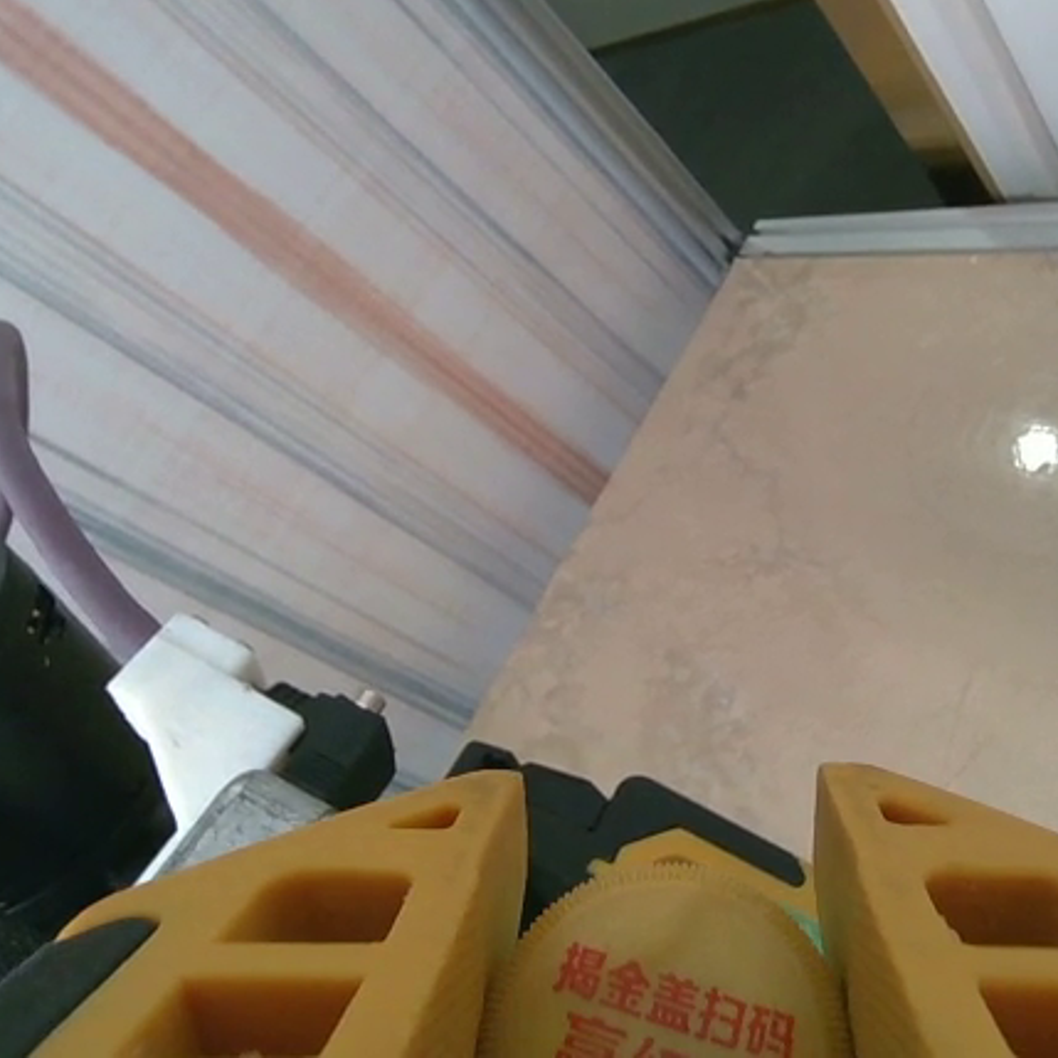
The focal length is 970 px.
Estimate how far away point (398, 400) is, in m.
0.743
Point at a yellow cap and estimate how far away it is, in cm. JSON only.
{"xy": [672, 987], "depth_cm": 7.4}
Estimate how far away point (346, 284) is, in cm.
70.3
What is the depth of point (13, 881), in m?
0.178
